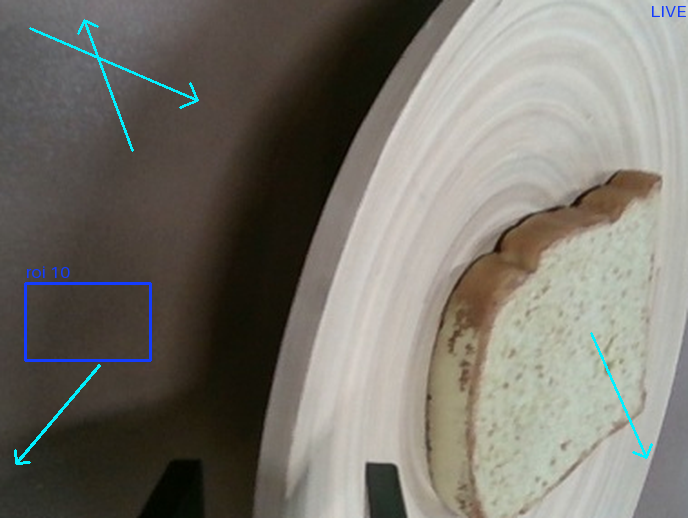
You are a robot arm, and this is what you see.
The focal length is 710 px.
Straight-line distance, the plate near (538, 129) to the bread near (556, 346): eight centimetres.
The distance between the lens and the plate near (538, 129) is twenty-five centimetres.
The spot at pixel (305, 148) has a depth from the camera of nineteen centimetres.
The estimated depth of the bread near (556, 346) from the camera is twenty-six centimetres.
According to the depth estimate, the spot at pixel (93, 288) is fifteen centimetres from the camera.
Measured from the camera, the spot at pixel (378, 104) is fifteen centimetres away.
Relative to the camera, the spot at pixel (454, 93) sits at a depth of eighteen centimetres.
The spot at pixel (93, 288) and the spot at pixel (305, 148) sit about seven centimetres from each other.
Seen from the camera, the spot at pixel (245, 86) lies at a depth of seventeen centimetres.
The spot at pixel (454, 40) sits sixteen centimetres from the camera.
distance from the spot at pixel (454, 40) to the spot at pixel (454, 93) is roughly three centimetres
